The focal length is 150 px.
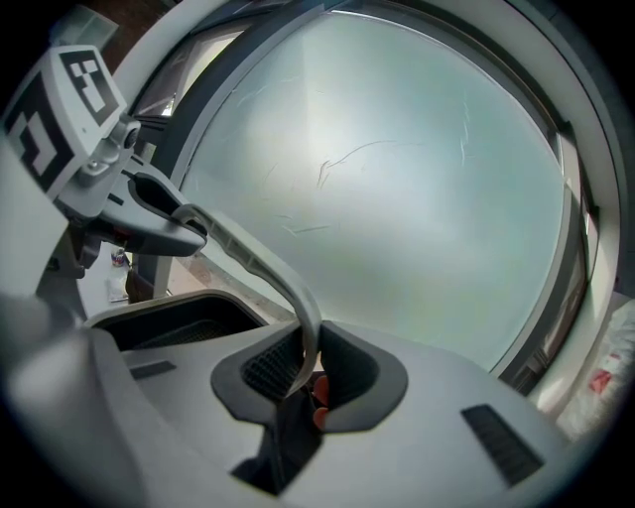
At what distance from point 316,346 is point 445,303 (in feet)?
1.51

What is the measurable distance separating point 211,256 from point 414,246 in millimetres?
595

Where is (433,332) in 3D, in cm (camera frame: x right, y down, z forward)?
(36.2, 25.4, 36.2)

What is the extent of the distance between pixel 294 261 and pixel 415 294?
0.34 metres

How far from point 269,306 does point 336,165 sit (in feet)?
1.73

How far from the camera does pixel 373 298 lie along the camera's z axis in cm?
37.3

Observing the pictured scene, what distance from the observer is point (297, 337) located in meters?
0.09

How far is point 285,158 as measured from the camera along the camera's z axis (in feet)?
1.16

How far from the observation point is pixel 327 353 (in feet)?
0.29

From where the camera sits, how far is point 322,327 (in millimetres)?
94

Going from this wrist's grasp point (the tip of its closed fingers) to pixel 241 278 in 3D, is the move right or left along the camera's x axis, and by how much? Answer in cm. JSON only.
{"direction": "left", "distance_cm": 21.9}

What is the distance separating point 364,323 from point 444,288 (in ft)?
0.81

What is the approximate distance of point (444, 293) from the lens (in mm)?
341

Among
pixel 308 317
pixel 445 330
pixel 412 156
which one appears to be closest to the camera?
pixel 308 317

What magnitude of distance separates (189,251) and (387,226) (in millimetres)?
375

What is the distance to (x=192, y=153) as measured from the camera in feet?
1.27

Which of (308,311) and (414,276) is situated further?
(414,276)

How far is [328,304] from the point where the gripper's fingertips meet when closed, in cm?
30.4

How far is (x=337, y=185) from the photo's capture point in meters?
0.34

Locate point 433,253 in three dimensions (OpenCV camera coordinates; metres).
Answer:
(0.303, 0.006, 0.332)

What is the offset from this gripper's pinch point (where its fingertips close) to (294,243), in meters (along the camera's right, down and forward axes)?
(-0.050, -0.073, 0.275)

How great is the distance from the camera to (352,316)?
15.30 inches

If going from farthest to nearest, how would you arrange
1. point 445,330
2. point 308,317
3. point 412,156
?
point 445,330 → point 412,156 → point 308,317

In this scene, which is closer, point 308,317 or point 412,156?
point 308,317

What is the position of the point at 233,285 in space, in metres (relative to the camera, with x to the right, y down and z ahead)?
(-0.388, 0.160, 0.643)

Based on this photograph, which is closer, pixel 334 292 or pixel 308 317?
pixel 308 317

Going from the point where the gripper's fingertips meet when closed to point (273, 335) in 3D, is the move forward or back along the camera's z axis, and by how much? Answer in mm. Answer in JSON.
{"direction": "back", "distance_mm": 27}
